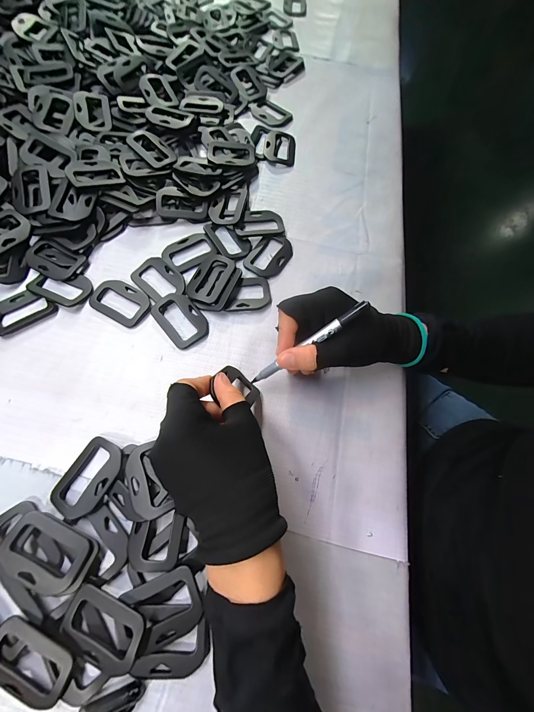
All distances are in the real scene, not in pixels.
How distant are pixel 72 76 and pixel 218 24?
0.271m

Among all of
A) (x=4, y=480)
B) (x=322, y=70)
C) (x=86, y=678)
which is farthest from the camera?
(x=322, y=70)

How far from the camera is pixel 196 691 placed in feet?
0.659

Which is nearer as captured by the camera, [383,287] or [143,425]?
[143,425]

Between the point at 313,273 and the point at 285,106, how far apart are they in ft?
0.950

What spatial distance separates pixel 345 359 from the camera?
24.3cm

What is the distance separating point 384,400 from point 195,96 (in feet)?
1.590

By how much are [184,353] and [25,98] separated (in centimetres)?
39.3

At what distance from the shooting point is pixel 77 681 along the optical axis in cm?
19.8

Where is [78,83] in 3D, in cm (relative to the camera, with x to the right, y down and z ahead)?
(-24.9, -36.1, 38.1)

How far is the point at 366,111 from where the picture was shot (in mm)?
450

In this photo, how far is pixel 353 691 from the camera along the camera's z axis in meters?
0.206

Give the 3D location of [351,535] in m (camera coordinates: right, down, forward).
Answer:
(0.071, 0.151, 0.242)

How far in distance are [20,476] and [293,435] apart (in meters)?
0.238

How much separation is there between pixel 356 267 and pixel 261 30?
0.496m

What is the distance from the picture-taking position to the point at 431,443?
412 millimetres

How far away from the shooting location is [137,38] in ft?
1.371

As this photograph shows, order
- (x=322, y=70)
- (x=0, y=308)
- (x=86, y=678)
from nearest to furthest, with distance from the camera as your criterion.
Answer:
(x=86, y=678)
(x=0, y=308)
(x=322, y=70)

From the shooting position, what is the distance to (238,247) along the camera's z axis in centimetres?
34.0

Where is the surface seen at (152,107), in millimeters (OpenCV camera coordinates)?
(-154, -333, 385)

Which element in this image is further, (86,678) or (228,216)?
(228,216)

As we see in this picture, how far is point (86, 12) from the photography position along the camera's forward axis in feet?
1.350

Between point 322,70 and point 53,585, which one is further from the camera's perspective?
point 322,70
